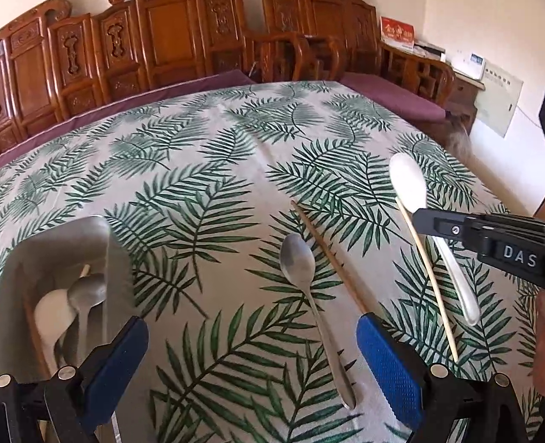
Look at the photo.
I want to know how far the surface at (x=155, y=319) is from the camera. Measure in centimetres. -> About 17.3 cm.
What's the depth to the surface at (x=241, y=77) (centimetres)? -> About 99.1 cm.
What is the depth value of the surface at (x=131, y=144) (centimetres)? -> About 36.4 cm.
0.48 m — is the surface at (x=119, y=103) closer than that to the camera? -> No.
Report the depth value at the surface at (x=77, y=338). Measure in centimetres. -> About 14.1 cm.
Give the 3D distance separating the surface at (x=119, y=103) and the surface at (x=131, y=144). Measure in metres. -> About 0.734 m.
